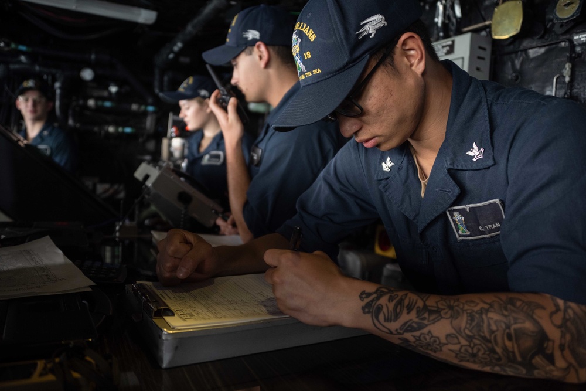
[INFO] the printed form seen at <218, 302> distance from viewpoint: 0.93 meters
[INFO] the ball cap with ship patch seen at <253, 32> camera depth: 1.62 meters
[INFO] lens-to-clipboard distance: 0.84 meters
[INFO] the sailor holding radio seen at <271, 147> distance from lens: 1.57 meters
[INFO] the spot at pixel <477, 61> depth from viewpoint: 1.71 meters
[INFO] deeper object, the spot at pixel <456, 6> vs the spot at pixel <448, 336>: The spot at pixel <456, 6>
